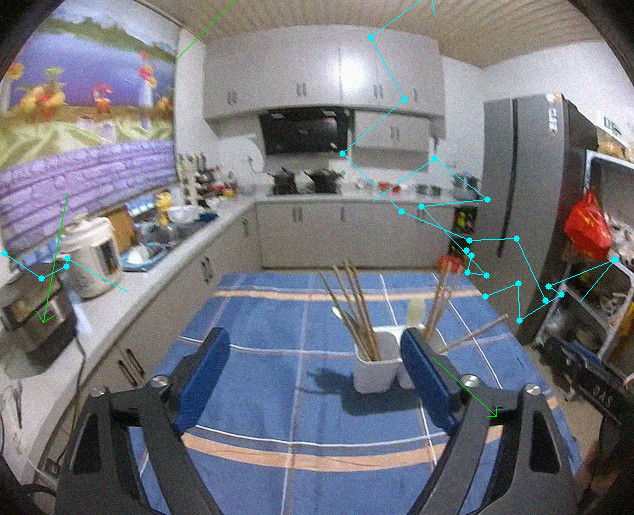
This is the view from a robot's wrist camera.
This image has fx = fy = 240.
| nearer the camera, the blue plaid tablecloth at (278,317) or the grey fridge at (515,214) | The blue plaid tablecloth. |
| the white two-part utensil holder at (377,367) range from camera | 0.34 metres. |
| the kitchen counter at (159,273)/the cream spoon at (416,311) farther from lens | The kitchen counter. |
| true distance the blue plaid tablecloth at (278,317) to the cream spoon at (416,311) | 0.33 metres. |
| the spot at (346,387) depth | 0.39 metres. |
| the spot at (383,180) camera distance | 2.58 metres. |
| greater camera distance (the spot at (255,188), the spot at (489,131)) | The spot at (255,188). |
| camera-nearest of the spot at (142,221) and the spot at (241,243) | The spot at (142,221). |
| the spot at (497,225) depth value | 1.49 metres. |
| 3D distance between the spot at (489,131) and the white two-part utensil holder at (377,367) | 2.06 metres. |
